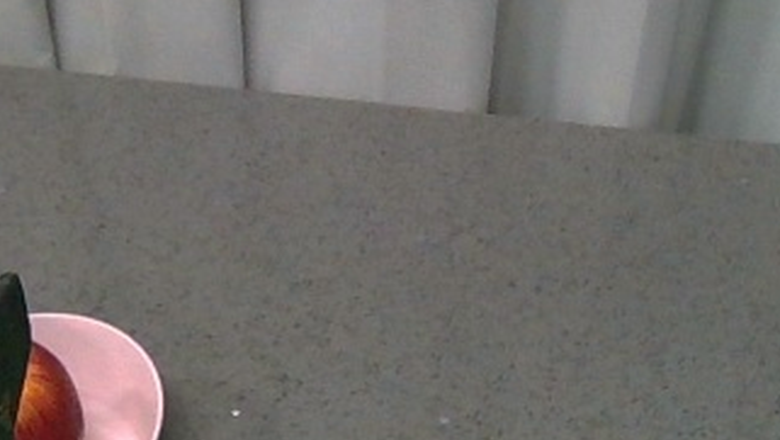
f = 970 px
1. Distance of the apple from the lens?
The camera is 372 mm from the apple.
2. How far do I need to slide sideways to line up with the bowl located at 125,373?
My estimate is 100 mm to the left.
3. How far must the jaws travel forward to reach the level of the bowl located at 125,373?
Still 232 mm.
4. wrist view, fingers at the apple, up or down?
Head down to aim at the apple.
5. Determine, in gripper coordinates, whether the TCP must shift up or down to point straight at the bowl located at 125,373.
The gripper should go down.
